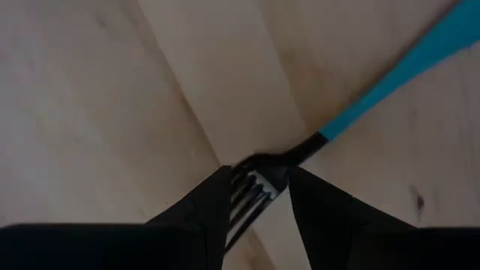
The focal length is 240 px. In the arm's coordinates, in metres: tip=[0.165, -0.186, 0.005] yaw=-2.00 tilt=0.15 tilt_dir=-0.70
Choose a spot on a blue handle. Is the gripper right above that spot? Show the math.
Blue handle: at (454, 34)
Spot straight below the gripper: (259, 166)
Gap right in the image ≈ 0.091 m
Gap up in the image ≈ 0.066 m
Image right, in the arm's axes = (cos(yaw), sin(yaw)) = (cos(-2.00), sin(-2.00)) = (-0.416, -0.909)
Image up, in the arm's axes = (-sin(yaw), cos(yaw)) = (0.909, -0.416)
Move = gap right × image right + gap up × image up = 0.091 × (-0.416, -0.909) + 0.066 × (0.909, -0.416) = (0.022, -0.110) m
Goal = tip + move = (0.165, -0.186) + (0.022, -0.110) = (0.187, -0.296) m
Distance to move = √(0.022² + (-0.110)²) = 0.112 m
Lined up (within 0.02 m)? 0.112 ≥ 0.02, so no
